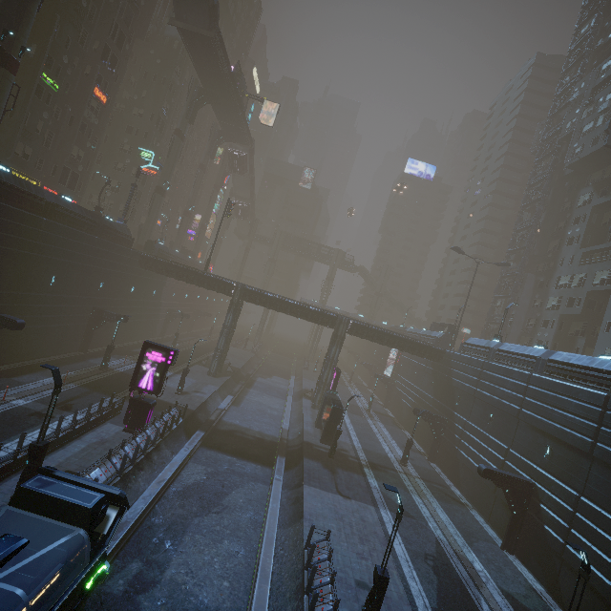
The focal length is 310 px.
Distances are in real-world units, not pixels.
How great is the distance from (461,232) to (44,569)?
87.4 metres

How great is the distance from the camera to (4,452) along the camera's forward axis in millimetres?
15172

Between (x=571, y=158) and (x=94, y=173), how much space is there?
2730 inches

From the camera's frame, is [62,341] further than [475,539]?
Yes

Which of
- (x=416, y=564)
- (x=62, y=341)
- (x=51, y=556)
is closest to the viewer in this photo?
(x=51, y=556)

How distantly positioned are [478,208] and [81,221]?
254 feet

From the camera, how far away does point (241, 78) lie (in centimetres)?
4562

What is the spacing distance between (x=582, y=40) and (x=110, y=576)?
8404cm

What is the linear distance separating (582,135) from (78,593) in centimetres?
6416

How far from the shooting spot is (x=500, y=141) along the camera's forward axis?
236ft

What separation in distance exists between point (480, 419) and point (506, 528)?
892 centimetres

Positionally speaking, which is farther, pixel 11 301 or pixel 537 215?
pixel 537 215

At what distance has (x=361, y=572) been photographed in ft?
48.4

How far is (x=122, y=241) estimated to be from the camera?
3434 cm

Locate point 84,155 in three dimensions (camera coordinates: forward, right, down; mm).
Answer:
(36969, -26745, -18196)

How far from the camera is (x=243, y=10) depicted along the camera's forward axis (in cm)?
6694

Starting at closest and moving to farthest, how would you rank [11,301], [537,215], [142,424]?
[142,424] → [11,301] → [537,215]

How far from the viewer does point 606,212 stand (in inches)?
1577

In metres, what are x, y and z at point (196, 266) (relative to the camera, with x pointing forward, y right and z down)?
(57.44, -20.55, -7.27)

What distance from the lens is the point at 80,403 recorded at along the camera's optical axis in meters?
22.0

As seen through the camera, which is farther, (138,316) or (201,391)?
(138,316)

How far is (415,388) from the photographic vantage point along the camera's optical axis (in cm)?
4238

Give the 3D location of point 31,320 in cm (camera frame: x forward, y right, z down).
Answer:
(2505, -2250, 121)
